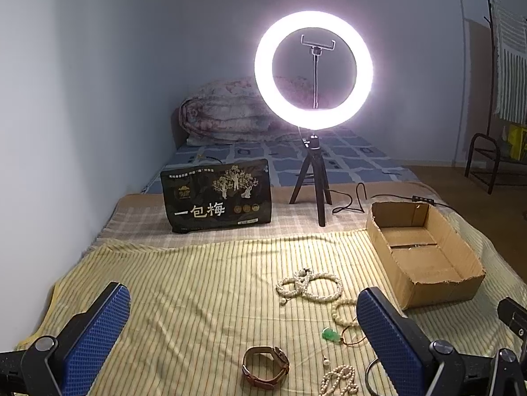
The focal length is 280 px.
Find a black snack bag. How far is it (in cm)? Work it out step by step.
Location: (217, 202)
Opposite edges: (163, 201), (270, 189)
Span in the image = sqrt((270 - 163)**2 + (201 - 189)**2) = 108 px
Physical span ~ 23.8 cm
Distance from the camera = focal length * physical span / span in the image = 280 * 23.8 / 108 = 61.7 cm
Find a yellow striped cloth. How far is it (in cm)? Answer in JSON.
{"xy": [168, 328], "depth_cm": 37.3}
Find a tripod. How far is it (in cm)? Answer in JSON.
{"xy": [319, 180], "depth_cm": 60.9}
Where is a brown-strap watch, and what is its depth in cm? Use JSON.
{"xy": [265, 365], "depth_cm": 31.5}
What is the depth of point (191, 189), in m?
0.586
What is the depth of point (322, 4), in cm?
136.7
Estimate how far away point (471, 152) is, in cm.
151.6
